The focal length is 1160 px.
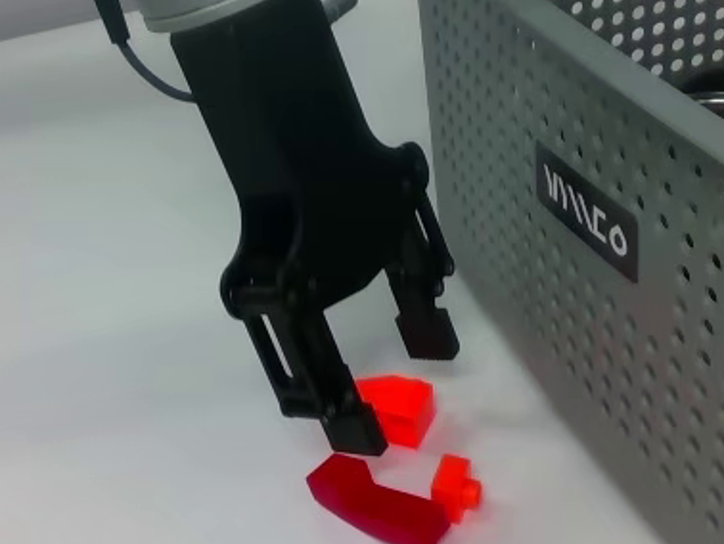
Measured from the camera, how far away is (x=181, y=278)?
51.0 centimetres

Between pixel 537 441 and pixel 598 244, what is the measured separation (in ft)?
0.346

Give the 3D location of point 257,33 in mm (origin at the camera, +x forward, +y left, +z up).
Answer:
(320, 29, 67)

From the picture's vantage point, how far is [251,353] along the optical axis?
46.5 centimetres

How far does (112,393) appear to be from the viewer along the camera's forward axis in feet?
1.489

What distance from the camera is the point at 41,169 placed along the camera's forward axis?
1.959 feet

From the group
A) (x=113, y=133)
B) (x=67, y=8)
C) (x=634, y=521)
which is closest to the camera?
(x=634, y=521)

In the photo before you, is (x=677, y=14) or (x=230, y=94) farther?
(x=677, y=14)

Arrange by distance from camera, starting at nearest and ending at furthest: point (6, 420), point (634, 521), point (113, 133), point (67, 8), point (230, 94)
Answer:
1. point (230, 94)
2. point (634, 521)
3. point (6, 420)
4. point (113, 133)
5. point (67, 8)

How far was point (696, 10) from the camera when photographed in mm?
540

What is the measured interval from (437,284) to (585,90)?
123 mm

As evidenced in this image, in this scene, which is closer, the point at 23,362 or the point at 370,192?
the point at 370,192

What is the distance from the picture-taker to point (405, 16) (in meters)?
0.704

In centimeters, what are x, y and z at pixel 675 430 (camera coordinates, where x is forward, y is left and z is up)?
(33.2, -8.6, -4.3)

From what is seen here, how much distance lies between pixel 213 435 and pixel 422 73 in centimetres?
28.6

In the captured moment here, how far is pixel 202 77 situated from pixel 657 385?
0.509 ft

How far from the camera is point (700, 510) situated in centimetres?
33.8

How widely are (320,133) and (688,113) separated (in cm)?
11.2

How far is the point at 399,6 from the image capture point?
71.6 centimetres

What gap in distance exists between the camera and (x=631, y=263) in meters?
0.320

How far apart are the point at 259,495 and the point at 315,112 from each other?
0.143 metres

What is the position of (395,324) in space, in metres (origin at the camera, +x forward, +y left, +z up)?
(0.471, -0.013, -0.021)

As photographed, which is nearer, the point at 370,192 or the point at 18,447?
the point at 370,192
